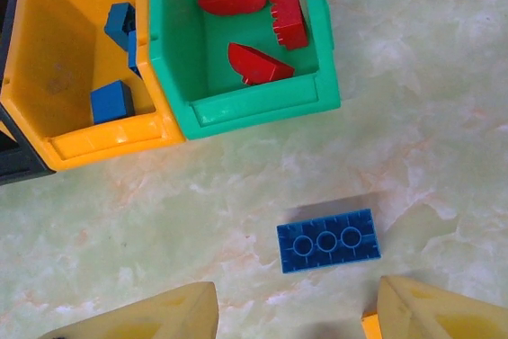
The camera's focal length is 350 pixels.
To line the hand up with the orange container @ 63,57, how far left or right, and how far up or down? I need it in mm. Left by 206 mm; up by 23 mm
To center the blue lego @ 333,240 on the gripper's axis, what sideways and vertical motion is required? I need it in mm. Right by 27 mm; down by 76 mm
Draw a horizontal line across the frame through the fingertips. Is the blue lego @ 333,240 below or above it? Above
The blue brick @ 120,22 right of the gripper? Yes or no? No
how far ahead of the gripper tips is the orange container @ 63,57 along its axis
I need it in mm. 251 mm
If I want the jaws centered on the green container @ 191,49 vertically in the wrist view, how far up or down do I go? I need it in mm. Up by 33 mm
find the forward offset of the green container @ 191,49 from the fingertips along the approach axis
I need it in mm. 227 mm
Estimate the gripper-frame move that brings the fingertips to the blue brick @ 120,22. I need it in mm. Left by 157 mm; up by 51 mm; forward by 270 mm
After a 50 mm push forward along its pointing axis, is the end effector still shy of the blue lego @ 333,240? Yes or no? Yes
